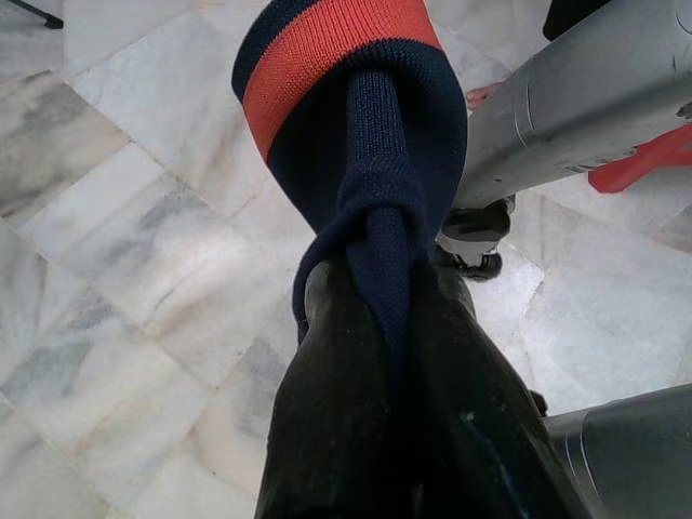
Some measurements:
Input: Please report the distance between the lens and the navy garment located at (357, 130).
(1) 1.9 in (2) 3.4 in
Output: 2
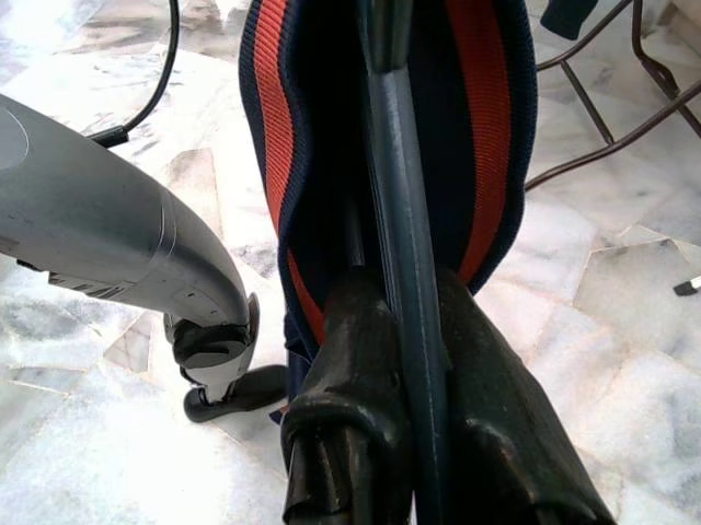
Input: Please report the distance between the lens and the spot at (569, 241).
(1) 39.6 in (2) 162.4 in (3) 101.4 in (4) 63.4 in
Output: 1
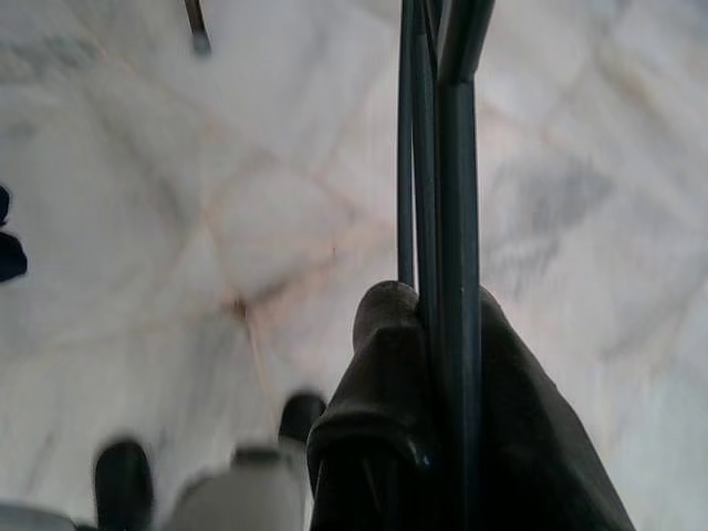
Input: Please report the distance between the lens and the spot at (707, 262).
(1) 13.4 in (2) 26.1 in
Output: 2
